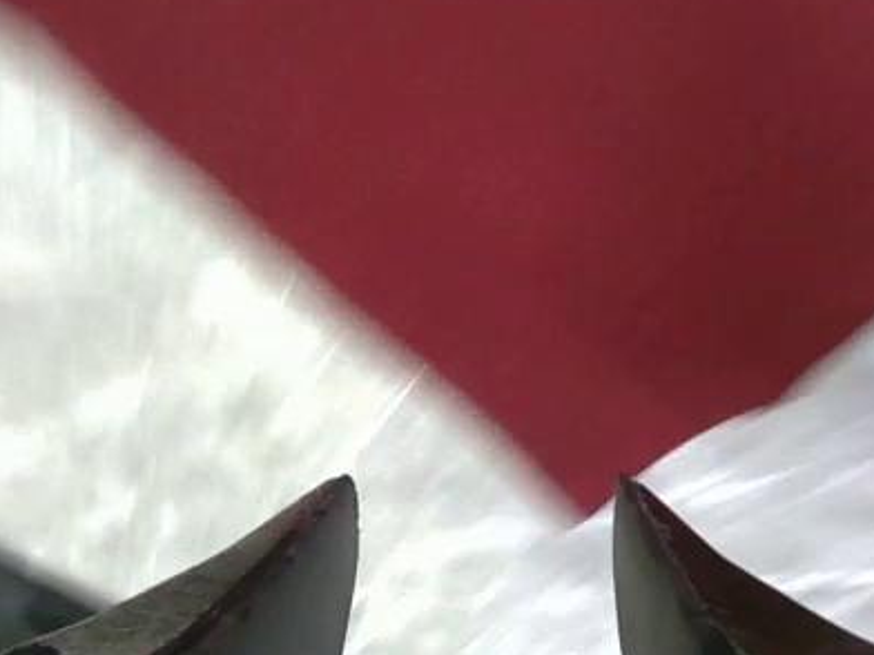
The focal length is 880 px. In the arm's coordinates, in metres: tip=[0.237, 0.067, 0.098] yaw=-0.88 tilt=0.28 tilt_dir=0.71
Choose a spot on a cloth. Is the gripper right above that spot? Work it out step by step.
Cloth: pixel (620, 130)
Where the gripper would land: (497, 260)
Error right in the picture ≈ 0.030 m
Error up in the picture ≈ 0.033 m
Picture right, in the arm's axes = (cos(yaw), sin(yaw)) = (cos(-0.88), sin(-0.88)) = (0.637, -0.771)
Picture up, in the arm's axes = (-sin(yaw), cos(yaw)) = (0.771, 0.637)
Move = error right × picture right + error up × picture up = 0.030 × (0.637, -0.771) + 0.033 × (0.771, 0.637) = (0.045, -0.002) m
Target = tip + move = (0.237, 0.067) + (0.045, -0.002) = (0.282, 0.065) m
Distance to move = √(0.045² + (-0.002)²) = 0.045 m
Lined up (within 0.02 m)? 0.045 ≥ 0.02, so no
